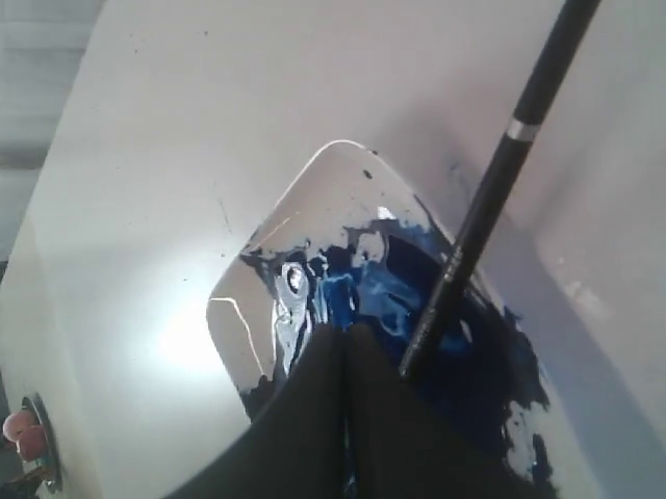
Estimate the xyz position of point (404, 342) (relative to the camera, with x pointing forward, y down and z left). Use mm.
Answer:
(251, 57, -35)

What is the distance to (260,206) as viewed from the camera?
34.6 centimetres

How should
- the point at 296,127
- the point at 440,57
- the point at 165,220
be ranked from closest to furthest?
1. the point at 440,57
2. the point at 296,127
3. the point at 165,220

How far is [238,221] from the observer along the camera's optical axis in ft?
1.229

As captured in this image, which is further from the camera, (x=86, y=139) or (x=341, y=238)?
(x=86, y=139)

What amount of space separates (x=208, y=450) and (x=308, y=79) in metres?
0.362

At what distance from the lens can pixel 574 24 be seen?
15.4 cm

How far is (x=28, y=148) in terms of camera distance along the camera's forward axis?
3.052 feet

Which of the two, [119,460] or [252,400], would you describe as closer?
[252,400]

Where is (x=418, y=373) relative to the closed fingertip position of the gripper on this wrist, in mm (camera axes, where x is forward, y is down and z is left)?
(118, 34, -39)

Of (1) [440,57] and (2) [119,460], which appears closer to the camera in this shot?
(1) [440,57]

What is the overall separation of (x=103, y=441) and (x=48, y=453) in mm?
578

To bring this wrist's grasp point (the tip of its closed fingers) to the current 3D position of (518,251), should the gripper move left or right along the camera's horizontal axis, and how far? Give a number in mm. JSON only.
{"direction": "right", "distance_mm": 73}

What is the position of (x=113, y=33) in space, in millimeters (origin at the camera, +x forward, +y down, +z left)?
(507, -189, 214)

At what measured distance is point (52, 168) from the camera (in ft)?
2.532

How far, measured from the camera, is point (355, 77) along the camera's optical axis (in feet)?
0.864

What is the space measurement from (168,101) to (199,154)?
0.066 meters

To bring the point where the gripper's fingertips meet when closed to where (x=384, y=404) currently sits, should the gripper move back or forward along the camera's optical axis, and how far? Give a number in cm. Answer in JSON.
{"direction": "back", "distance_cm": 3.8}

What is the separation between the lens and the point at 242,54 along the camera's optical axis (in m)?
0.339

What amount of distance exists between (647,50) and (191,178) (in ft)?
1.105

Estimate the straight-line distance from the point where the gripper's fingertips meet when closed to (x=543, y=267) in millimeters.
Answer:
114

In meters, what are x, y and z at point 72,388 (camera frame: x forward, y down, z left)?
(0.902, 0.282, 0.453)

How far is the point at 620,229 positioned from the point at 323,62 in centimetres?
17.2

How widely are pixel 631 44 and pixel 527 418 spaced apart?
141 millimetres

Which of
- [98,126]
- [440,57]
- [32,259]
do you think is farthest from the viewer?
[32,259]

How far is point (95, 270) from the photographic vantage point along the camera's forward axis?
68.3cm

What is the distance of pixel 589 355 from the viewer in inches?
7.52
